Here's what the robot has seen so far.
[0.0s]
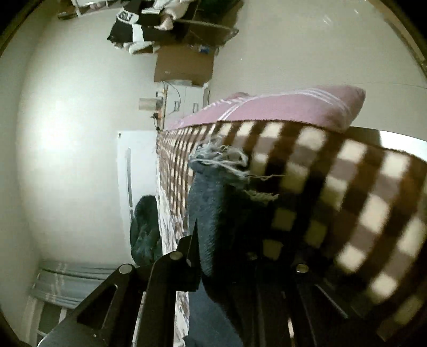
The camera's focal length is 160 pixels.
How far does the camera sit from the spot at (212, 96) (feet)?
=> 4.7
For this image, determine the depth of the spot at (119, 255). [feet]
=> 5.9
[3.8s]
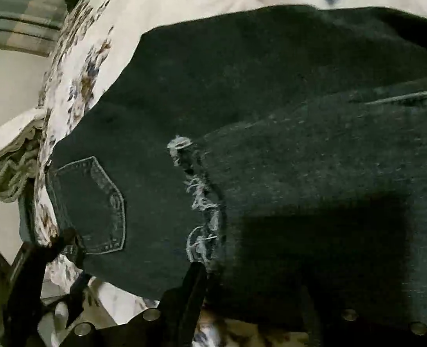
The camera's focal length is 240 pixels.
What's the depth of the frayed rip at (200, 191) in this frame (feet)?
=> 0.4
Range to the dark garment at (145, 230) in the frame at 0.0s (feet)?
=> 4.6
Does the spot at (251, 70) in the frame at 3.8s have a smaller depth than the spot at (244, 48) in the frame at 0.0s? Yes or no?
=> Yes
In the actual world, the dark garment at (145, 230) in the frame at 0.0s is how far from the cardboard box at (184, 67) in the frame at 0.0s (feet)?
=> 5.2
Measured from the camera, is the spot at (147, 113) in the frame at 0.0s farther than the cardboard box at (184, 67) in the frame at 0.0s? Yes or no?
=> Yes
